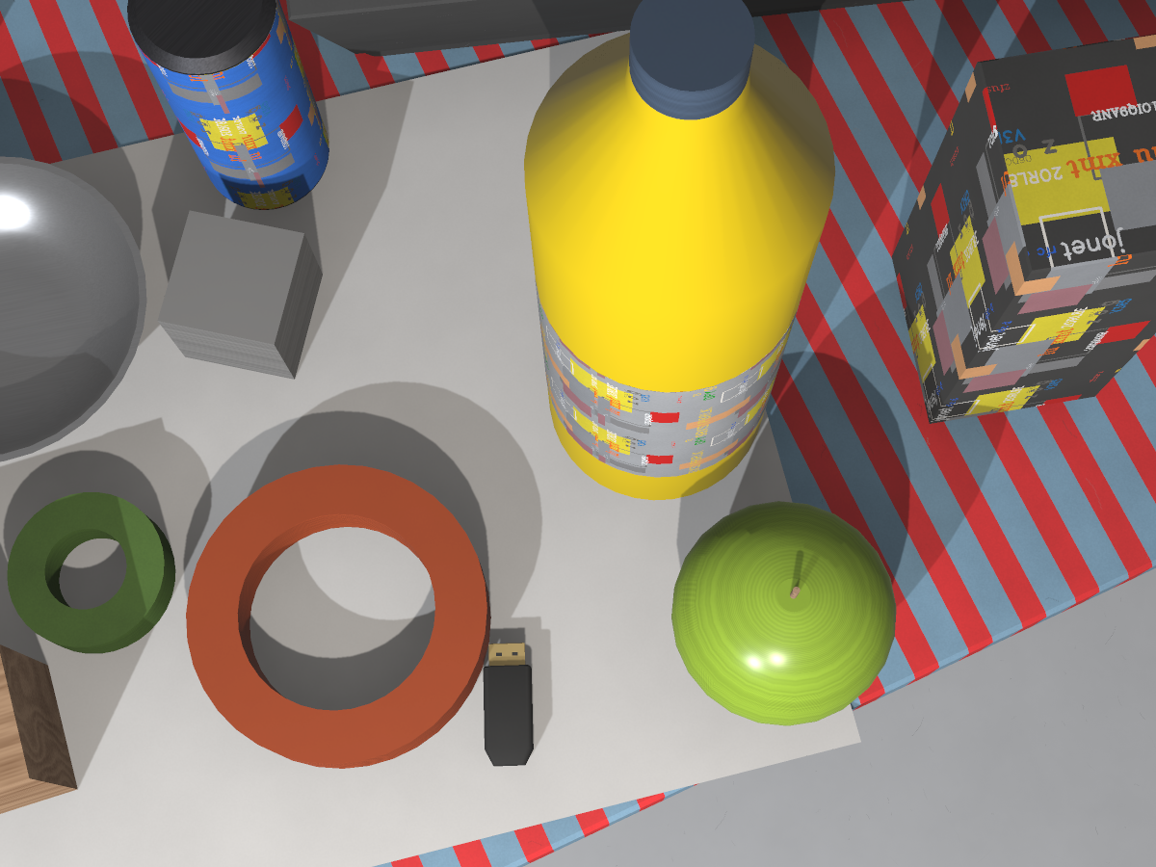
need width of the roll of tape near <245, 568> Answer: Roughly 0.115 metres
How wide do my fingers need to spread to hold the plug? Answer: Roughly 0.019 metres
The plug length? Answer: Roughly 0.047 metres
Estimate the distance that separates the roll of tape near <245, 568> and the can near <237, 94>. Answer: Roughly 0.180 metres
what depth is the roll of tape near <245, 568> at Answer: Roughly 0.685 metres
